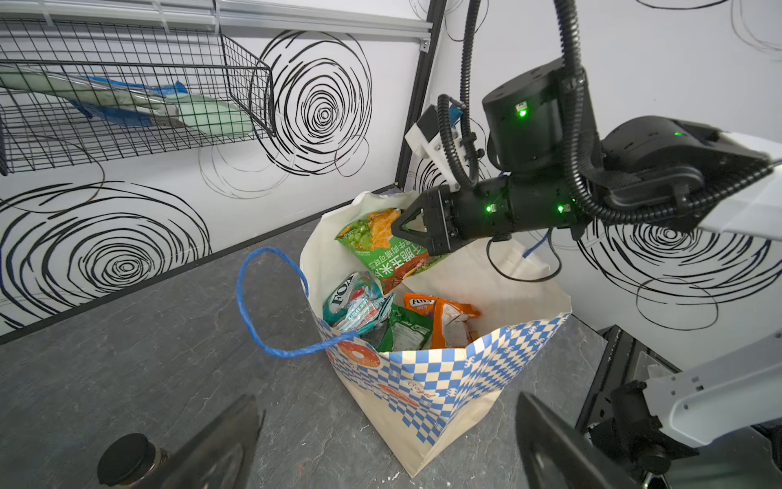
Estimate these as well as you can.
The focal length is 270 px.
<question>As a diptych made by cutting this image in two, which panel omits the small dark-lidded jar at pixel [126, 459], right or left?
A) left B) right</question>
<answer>B</answer>
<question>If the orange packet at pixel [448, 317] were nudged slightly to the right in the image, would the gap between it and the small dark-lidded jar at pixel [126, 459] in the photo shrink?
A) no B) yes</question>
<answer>A</answer>
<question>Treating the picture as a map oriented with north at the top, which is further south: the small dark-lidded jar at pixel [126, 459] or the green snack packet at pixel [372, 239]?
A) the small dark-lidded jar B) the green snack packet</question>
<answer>A</answer>
